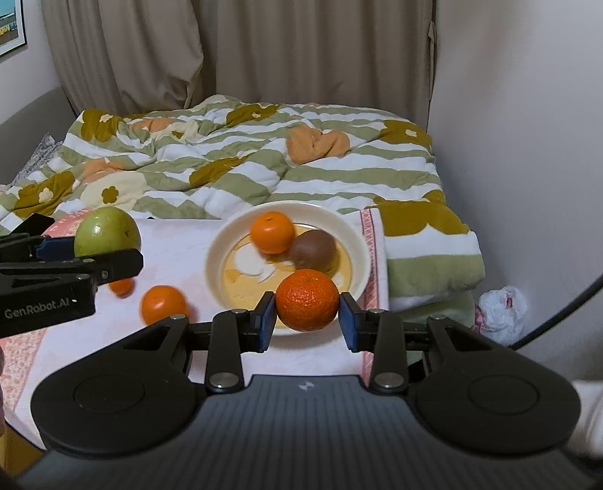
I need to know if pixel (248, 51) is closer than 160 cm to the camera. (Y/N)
Y

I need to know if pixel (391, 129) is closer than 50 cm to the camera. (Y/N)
N

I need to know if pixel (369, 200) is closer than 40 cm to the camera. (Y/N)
N

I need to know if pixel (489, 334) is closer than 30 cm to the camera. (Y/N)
N

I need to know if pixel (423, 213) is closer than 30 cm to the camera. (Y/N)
N

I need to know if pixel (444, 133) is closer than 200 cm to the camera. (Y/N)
Y

